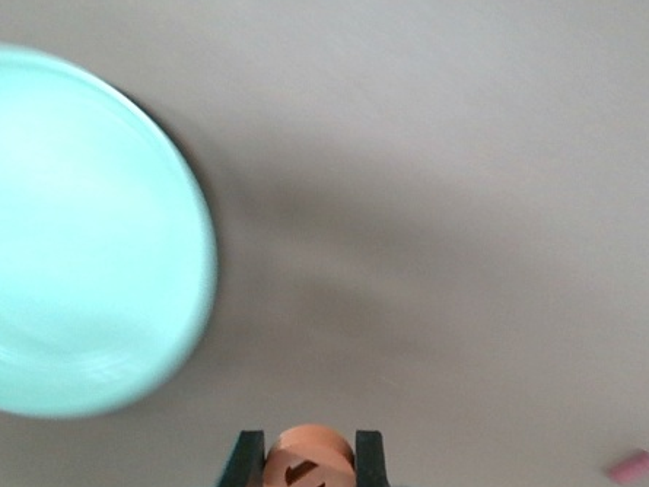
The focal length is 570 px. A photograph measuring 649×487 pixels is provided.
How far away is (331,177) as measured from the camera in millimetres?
308

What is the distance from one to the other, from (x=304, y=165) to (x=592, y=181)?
158mm

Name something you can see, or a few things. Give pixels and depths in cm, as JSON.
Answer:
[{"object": "green plate", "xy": [19, 229], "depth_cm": 31.7}]

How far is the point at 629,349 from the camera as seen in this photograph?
0.329 meters

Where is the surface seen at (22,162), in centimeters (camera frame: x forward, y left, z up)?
(30.7, 16.2, 4.3)

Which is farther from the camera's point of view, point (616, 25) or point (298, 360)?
point (298, 360)

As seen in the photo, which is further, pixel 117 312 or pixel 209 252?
pixel 117 312

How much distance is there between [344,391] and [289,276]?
0.263 feet

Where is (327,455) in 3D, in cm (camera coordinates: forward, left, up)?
(14.5, -0.1, -5.5)

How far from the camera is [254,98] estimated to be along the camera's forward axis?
0.981ft

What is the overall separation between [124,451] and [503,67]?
319mm

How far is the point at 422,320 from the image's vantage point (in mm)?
328

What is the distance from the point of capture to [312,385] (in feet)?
1.120

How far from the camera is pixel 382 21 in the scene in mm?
287

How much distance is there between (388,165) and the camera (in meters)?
0.306

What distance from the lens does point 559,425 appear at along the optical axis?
34.4 centimetres

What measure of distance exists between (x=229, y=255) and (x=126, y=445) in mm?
144
